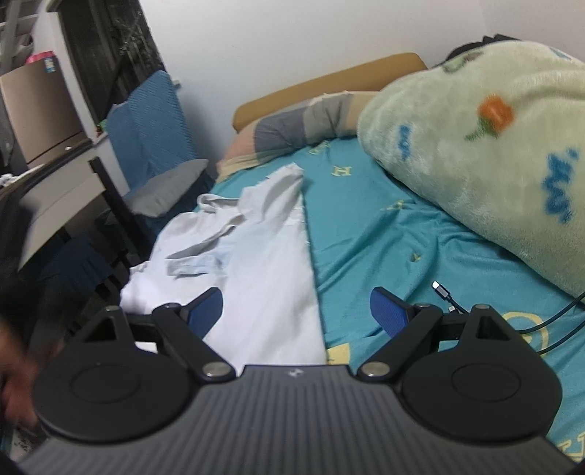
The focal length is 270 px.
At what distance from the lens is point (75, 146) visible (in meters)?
0.621

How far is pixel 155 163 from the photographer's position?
1223 mm

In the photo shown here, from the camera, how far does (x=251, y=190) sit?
50.6 cm

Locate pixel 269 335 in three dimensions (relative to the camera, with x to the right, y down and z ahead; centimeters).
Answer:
(-2.7, 10.7, 25.7)

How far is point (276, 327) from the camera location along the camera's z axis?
26.3 cm

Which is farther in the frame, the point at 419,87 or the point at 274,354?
the point at 419,87

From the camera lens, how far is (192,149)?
108.5cm

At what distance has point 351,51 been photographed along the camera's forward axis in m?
0.869

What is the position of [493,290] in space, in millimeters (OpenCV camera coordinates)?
(204, 64, 223)

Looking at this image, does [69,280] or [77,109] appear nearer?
[69,280]

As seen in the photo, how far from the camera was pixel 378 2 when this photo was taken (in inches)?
28.32

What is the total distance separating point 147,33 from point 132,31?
15.7 centimetres

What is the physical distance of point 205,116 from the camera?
120.7cm

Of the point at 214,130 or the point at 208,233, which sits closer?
the point at 208,233

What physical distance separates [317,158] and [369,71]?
1.619ft

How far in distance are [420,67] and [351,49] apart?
0.275 meters

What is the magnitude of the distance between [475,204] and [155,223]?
973 millimetres

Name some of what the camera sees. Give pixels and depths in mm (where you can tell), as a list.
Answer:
- tan headboard [329,88]
- green fleece blanket [475,154]: 229 mm
- striped pillow [293,128]: 716 mm
- shirt [263,256]: 359 mm
- desk [55,190]
- teal bedsheet [384,234]: 347 mm
